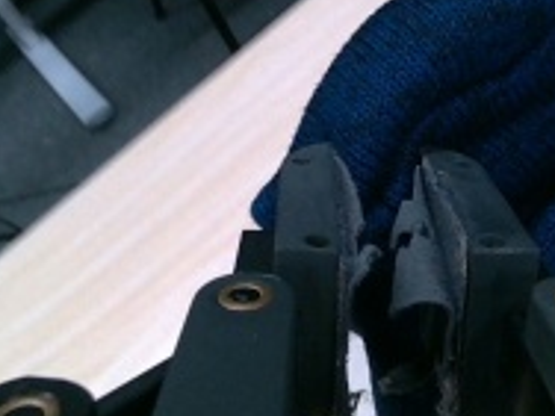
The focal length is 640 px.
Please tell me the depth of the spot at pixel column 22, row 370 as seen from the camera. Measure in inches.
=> The camera is 14.2 in from the spot at pixel column 22, row 370.
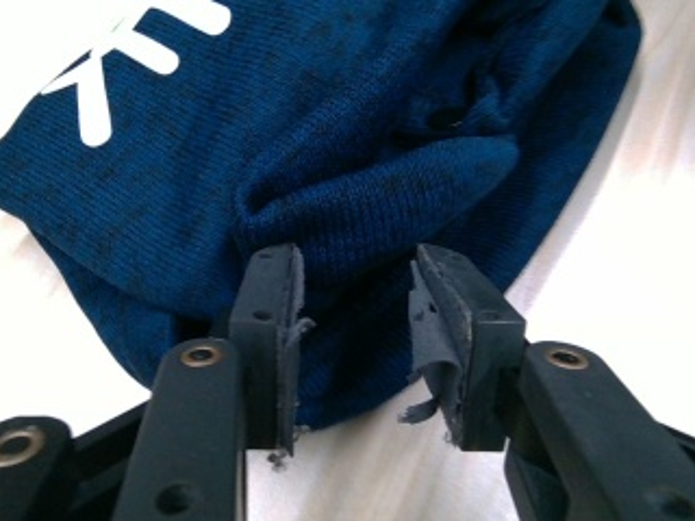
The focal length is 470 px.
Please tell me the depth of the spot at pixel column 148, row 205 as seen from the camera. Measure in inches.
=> The camera is 5.3 in from the spot at pixel column 148, row 205.
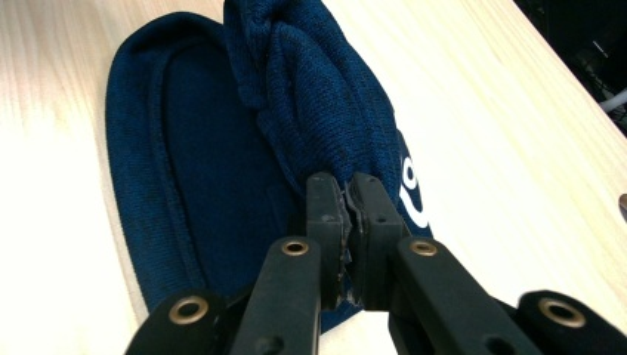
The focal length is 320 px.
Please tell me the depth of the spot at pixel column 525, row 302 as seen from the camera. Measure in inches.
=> The camera is 2.3 in from the spot at pixel column 525, row 302.
